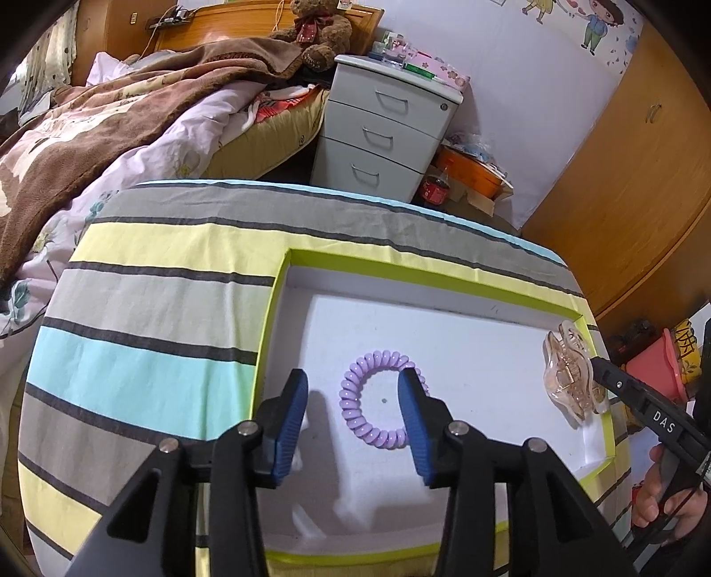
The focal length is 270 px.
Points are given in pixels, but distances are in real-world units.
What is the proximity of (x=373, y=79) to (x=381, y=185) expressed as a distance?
0.385 metres

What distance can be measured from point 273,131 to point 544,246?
111.0 cm

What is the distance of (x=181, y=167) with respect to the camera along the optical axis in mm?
351

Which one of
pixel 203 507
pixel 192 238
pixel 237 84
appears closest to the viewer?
pixel 203 507

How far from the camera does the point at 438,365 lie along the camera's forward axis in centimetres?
16.5

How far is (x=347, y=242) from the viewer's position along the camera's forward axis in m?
0.205

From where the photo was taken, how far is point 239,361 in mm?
136

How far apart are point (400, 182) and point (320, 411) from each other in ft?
2.940

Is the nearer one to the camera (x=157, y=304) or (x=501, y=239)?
(x=157, y=304)

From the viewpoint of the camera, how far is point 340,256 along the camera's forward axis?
0.151m

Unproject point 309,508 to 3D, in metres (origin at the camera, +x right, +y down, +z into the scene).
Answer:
(-0.020, 0.096, 0.102)

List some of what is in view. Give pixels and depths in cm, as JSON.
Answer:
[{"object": "striped cloth", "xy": [147, 284], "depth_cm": 14.2}]

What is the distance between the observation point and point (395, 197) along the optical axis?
0.919m

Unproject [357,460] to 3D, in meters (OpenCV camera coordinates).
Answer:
(0.003, 0.078, 0.122)

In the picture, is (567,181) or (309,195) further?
(567,181)

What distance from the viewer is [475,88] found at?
81.7 cm

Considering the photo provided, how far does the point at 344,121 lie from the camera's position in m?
0.741

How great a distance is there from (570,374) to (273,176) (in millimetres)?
1040
